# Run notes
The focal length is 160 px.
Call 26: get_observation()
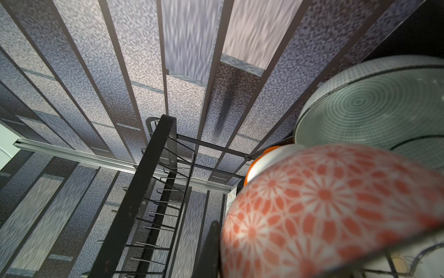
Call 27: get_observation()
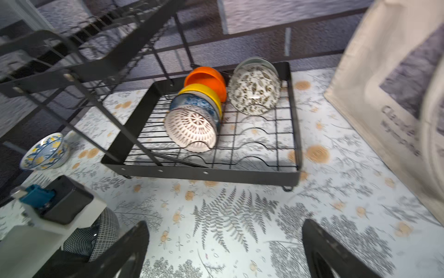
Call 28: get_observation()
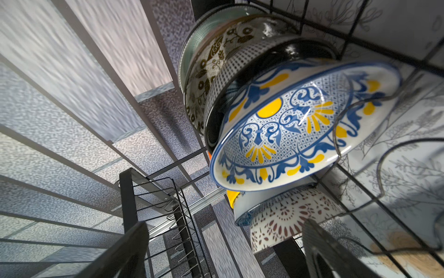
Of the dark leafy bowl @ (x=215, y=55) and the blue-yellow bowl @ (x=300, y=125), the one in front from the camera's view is the dark leafy bowl.
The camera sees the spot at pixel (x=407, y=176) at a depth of 0.115m.
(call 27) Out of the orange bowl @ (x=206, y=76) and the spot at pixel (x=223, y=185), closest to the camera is the spot at pixel (x=223, y=185).
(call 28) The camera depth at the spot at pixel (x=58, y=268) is 0.577m.
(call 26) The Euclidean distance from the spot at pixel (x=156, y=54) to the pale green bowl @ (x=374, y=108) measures 0.325m.
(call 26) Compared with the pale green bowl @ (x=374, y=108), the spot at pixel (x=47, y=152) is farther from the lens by 0.535m.
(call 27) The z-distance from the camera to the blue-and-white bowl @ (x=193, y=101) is 0.306m.
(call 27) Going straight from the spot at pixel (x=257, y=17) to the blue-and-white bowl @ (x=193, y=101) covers 0.304m.
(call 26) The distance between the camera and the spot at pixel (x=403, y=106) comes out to 0.138m.
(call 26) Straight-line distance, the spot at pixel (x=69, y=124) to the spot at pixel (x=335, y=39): 0.763m.
